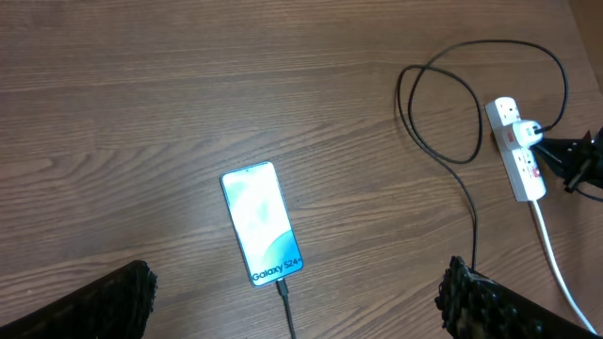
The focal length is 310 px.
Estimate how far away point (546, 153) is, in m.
0.571
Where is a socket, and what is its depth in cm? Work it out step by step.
Location: (526, 180)
Opposite edges: (498, 98), (533, 200)
Size in the image = sqrt((533 - 498)**2 + (200 - 98)**2) = 108 px
Real size ~ 20.5 cm
Depth = focal length * real size / size in the image = 310 * 20.5 / 108 = 58.8 cm
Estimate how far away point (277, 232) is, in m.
0.424
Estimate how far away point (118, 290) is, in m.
0.078
